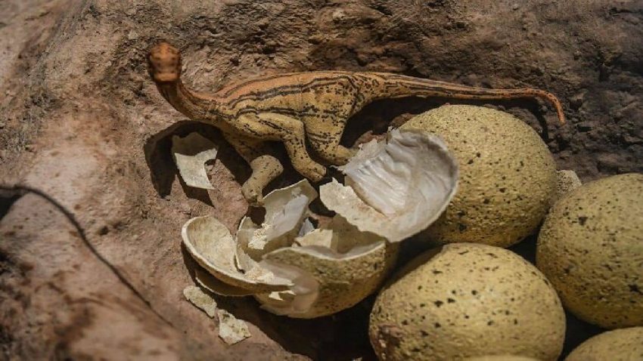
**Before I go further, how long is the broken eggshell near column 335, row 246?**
~21.2 cm

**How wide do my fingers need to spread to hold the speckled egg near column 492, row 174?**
~11.1 cm

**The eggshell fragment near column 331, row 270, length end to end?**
~10.6 cm

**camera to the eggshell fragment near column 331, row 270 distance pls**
~67.6 cm

